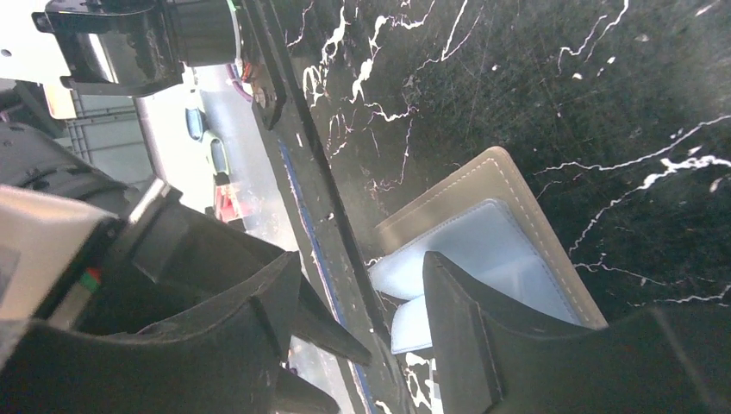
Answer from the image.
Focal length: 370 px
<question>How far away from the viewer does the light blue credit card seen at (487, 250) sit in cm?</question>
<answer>13.9 centimeters</answer>
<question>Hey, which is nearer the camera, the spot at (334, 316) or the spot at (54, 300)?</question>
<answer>the spot at (54, 300)</answer>
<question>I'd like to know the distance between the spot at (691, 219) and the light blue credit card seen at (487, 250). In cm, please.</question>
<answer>6.2 centimeters</answer>
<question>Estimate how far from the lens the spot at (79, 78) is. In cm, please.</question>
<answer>29.5 centimeters</answer>
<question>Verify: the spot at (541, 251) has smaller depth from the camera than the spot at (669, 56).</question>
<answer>no</answer>
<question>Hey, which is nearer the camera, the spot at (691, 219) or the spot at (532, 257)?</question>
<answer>the spot at (691, 219)</answer>
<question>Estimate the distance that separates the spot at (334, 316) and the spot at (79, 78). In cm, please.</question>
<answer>29.0 centimeters</answer>
